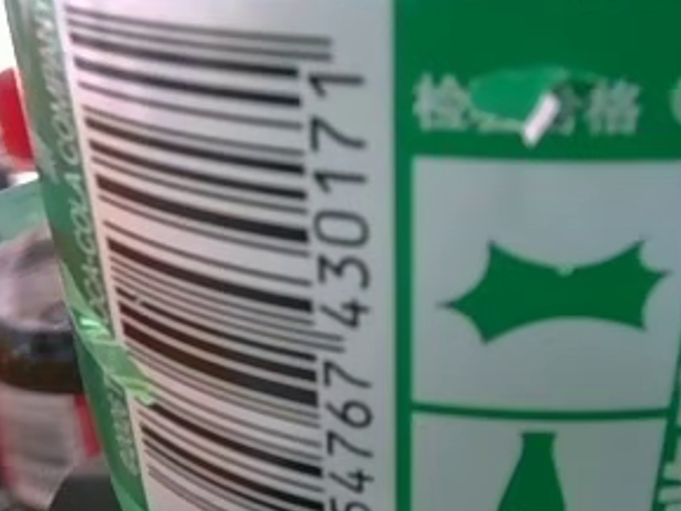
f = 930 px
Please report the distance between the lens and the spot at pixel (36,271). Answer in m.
0.214 m
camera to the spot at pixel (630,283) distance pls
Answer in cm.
4.8 cm
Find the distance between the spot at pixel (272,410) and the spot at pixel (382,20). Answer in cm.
2.3 cm
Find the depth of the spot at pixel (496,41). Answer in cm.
4.4 cm
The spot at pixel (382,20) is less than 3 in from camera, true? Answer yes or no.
Yes
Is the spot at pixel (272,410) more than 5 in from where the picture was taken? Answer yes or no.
No
